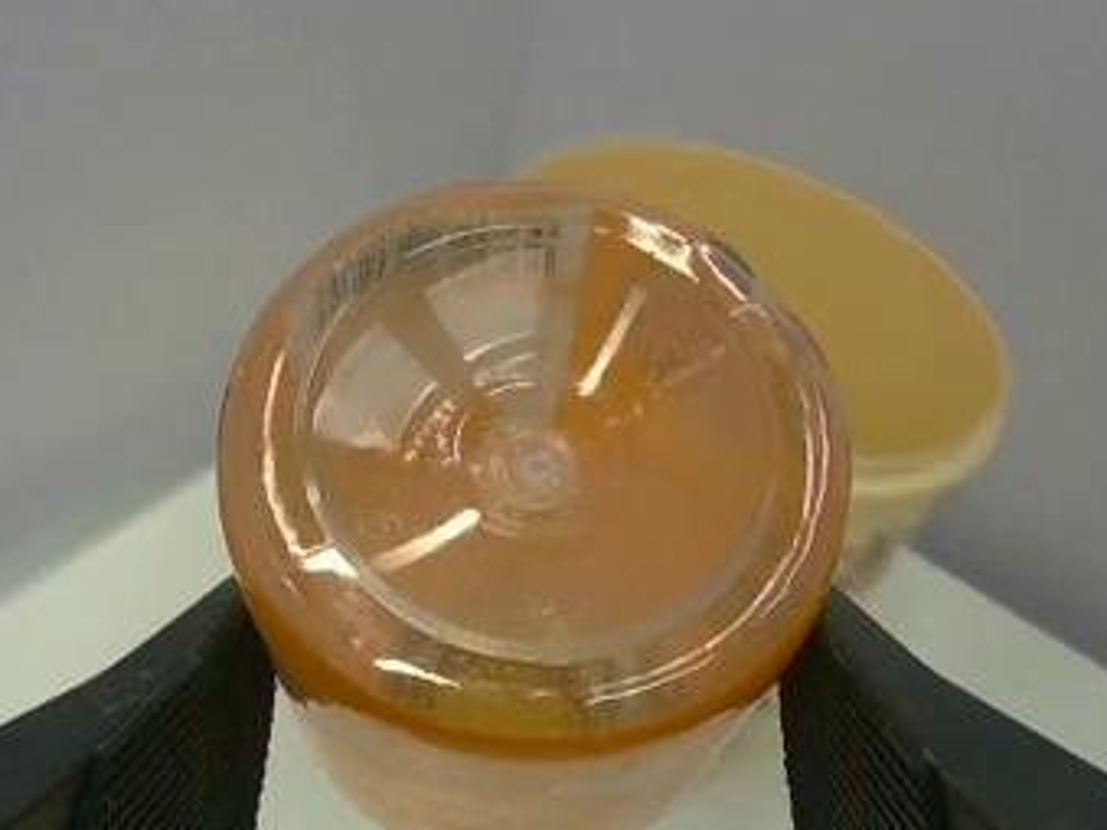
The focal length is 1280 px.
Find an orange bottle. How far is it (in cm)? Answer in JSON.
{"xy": [537, 452], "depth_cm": 12.4}
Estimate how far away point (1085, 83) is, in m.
0.710
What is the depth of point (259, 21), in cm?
59.3
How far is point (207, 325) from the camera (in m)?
0.680
